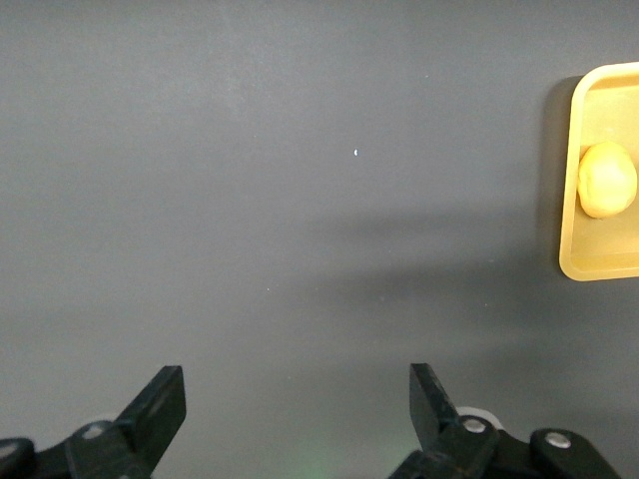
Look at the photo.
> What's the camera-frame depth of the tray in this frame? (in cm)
approximately 47.0 centimeters
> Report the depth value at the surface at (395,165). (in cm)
approximately 49.4 centimeters
